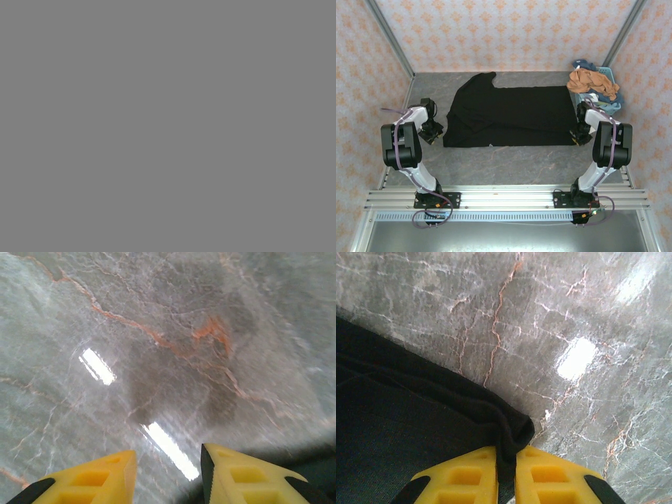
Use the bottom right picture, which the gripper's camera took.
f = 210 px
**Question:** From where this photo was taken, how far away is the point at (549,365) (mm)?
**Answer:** 80 millimetres

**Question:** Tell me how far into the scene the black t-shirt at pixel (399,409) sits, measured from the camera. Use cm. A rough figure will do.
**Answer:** 8 centimetres

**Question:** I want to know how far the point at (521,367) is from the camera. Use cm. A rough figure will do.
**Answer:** 8 centimetres

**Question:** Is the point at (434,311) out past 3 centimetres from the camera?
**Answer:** yes

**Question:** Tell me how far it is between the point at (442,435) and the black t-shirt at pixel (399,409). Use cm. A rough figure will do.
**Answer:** 2 centimetres

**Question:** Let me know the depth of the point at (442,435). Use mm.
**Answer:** 84 millimetres

